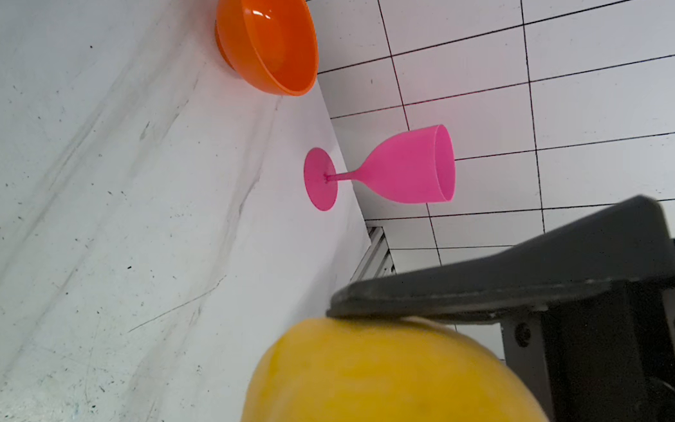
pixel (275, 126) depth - 0.500 meters
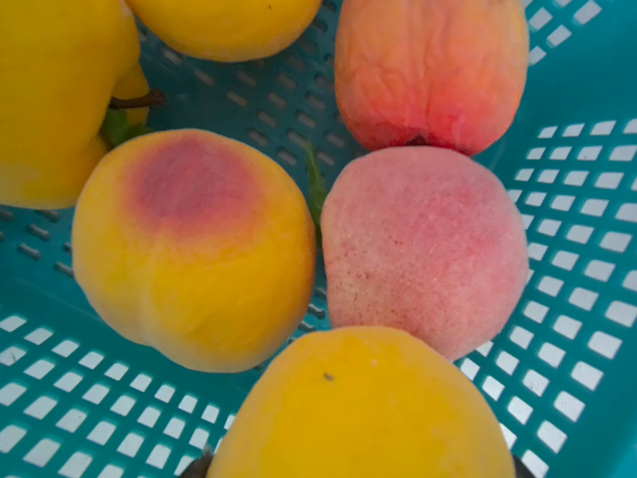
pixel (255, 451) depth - 0.065 meters
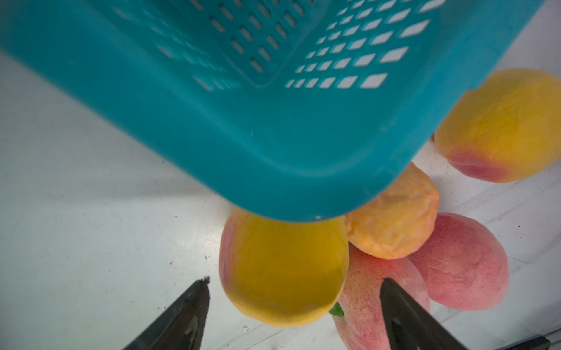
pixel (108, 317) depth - 0.145 meters
